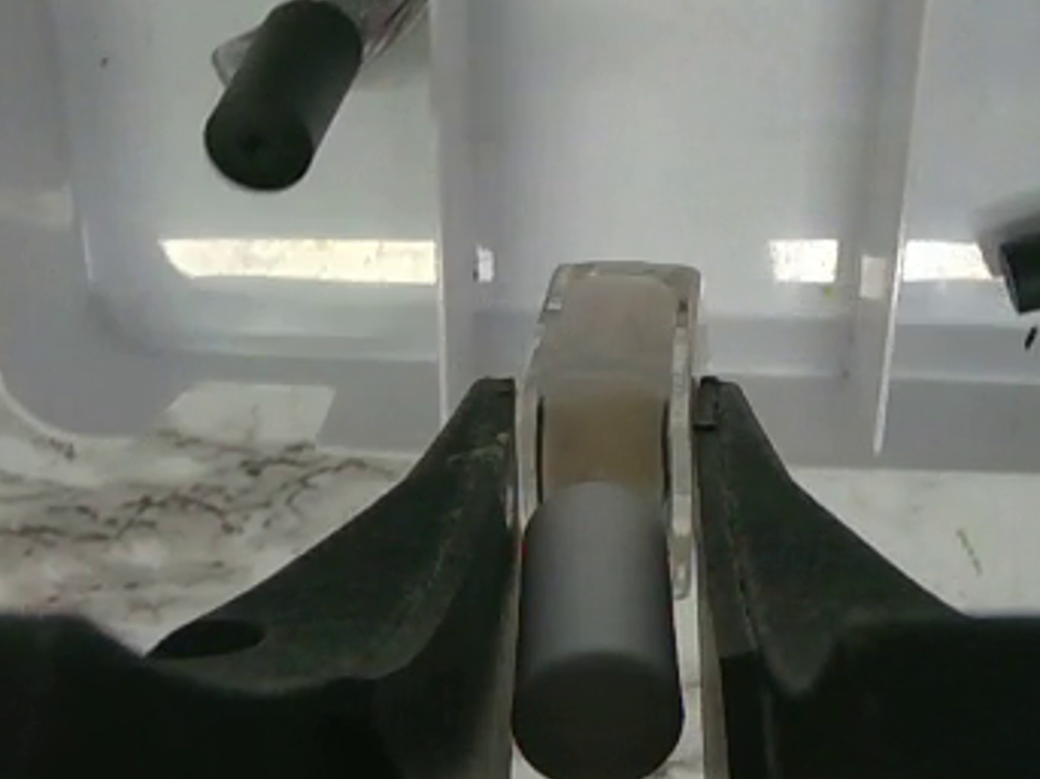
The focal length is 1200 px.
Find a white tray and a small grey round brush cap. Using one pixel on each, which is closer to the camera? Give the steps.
White tray: at (786, 71), depth ~ 22.7 cm
Small grey round brush cap: at (598, 677), depth ~ 10.0 cm
Comparison: 10.0 < 22.7
Closer: small grey round brush cap
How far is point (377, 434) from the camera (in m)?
0.225
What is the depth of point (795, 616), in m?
0.076
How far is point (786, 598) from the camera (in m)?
0.080
